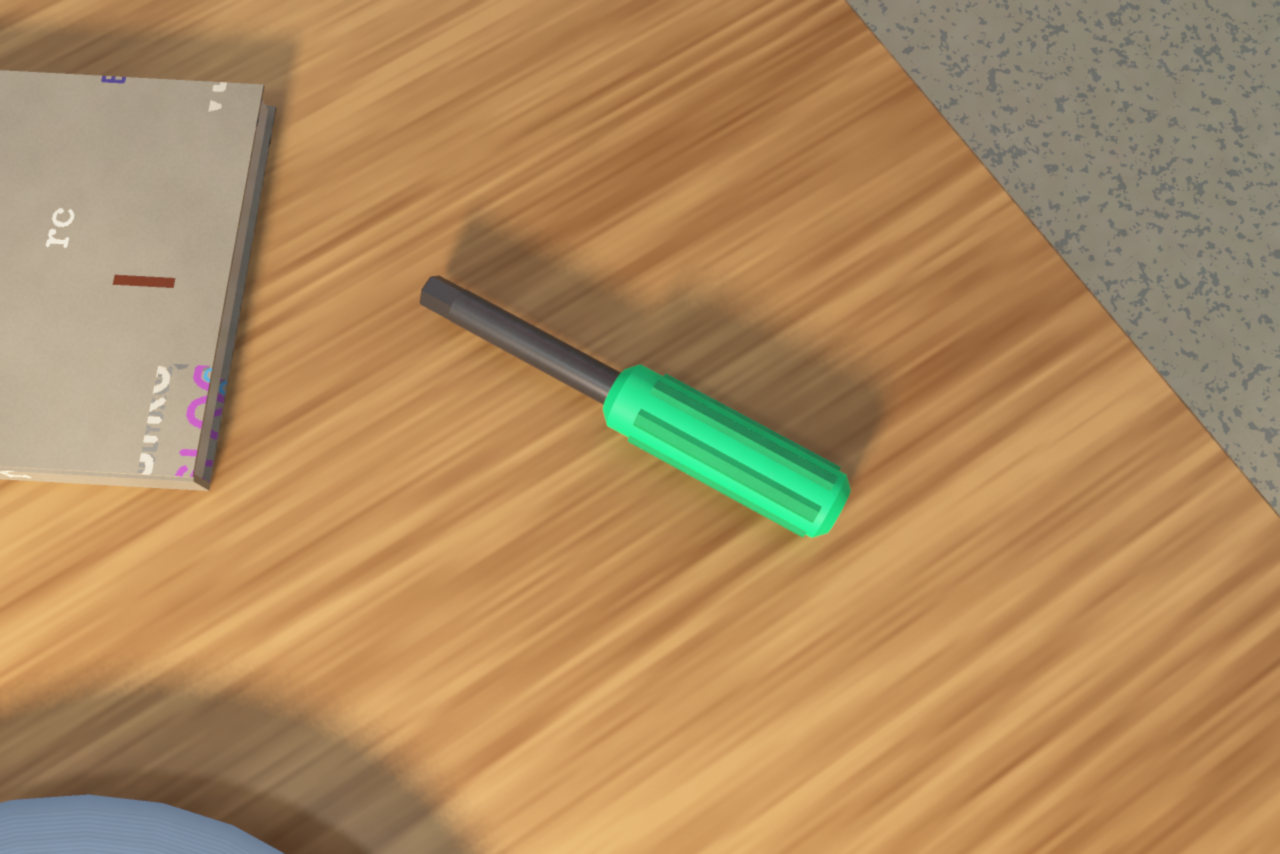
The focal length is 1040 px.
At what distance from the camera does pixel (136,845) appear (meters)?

0.242 m

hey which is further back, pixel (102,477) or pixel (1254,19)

pixel (1254,19)

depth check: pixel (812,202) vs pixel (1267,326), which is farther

pixel (1267,326)

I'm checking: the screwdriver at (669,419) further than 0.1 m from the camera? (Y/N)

Y

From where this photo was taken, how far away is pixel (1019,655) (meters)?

0.273 m

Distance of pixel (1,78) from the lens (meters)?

0.305 m

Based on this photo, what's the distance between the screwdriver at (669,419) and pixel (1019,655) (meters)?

0.111 m

